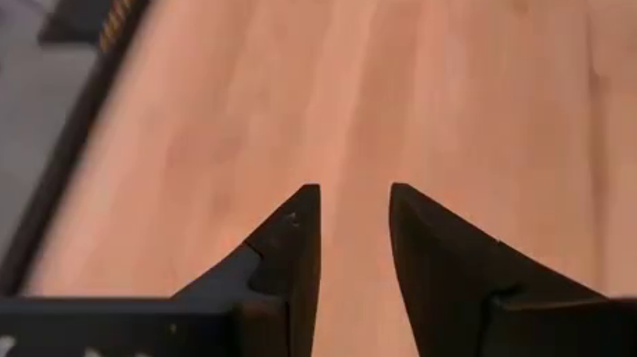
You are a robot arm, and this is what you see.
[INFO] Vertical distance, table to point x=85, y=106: 0.7 inches.
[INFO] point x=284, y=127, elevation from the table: 0.0 inches.
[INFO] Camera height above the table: 14.1 inches.
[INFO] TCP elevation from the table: 10.0 inches.
